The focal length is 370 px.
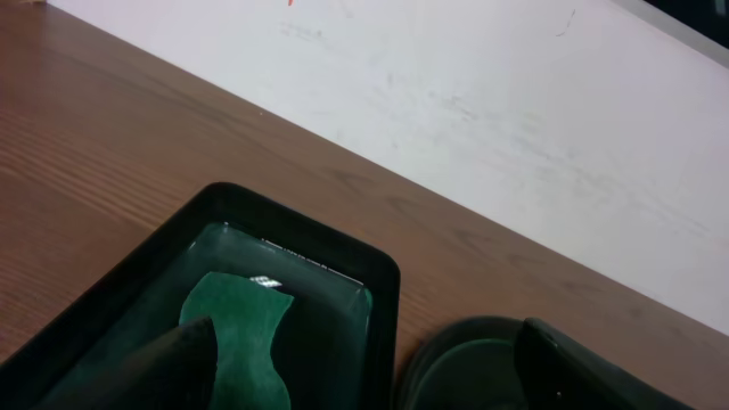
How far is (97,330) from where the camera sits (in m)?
0.214

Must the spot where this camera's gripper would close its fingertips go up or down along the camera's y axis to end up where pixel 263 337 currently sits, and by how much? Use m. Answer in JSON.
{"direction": "down", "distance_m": 0.052}

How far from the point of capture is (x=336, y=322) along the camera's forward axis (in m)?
0.309

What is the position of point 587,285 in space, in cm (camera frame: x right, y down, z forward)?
(36.7, 13.3, 61.4)

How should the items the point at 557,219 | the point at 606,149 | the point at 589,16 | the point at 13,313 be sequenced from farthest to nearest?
the point at 557,219 → the point at 606,149 → the point at 589,16 → the point at 13,313

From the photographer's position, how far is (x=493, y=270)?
506mm

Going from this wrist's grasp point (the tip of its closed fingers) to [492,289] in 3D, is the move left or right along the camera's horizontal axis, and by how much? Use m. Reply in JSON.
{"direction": "right", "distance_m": 0.159}

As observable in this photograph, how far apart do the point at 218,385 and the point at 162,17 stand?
1.815 ft

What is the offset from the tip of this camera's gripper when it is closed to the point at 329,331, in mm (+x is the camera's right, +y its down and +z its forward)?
(-30, 68, 203)

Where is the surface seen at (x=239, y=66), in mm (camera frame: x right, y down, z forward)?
(-197, -214, 567)

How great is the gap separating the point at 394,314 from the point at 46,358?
213 mm

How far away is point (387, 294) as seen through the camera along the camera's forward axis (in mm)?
327

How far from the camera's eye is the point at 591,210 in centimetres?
62.9

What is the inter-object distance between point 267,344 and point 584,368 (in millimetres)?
208

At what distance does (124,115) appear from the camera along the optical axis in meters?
0.413

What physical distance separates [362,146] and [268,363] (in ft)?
1.421

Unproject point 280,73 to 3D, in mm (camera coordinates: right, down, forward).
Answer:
(-133, -203, 566)

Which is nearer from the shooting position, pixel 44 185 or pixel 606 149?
pixel 44 185

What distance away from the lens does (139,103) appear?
0.447 metres

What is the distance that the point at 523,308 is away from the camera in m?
0.465

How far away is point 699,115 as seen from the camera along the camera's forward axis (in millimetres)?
542

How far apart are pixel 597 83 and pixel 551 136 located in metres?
0.093

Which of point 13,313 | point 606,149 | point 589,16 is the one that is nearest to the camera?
point 13,313

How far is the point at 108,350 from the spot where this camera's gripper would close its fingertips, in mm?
201

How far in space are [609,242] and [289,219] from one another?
1.951ft

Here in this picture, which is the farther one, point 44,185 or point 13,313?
point 44,185
